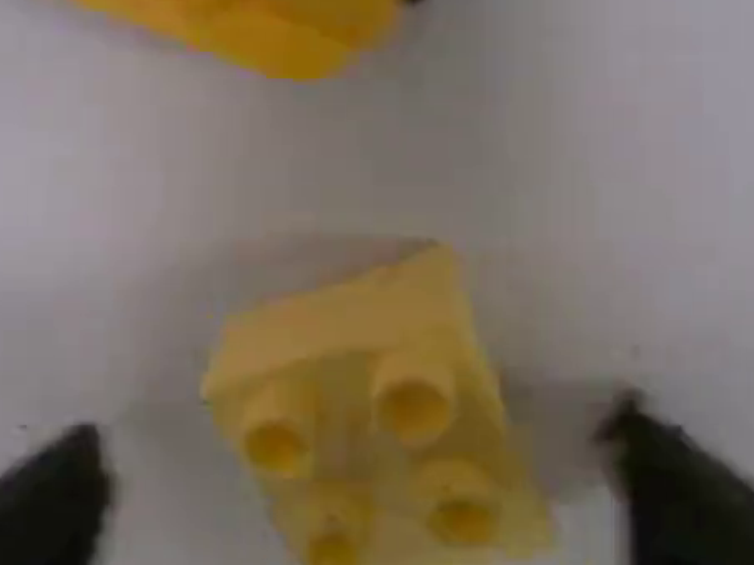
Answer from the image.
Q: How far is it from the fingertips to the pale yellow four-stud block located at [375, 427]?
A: 2.5 cm
